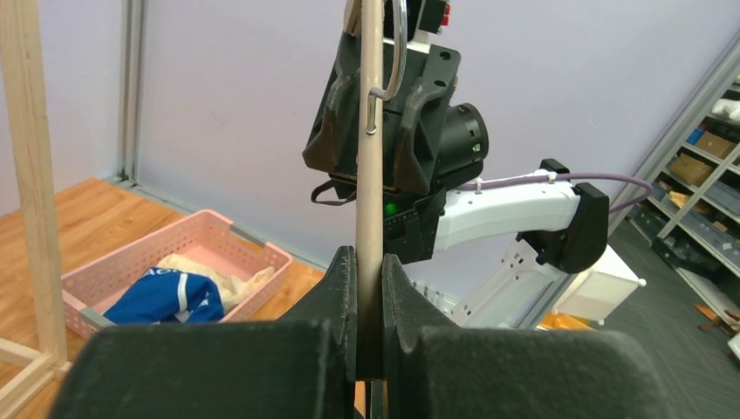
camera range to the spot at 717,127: 4204 mm
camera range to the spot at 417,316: 85 mm
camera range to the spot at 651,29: 600 mm
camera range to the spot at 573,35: 622 mm
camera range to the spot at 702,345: 2922 mm
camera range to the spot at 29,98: 299 mm
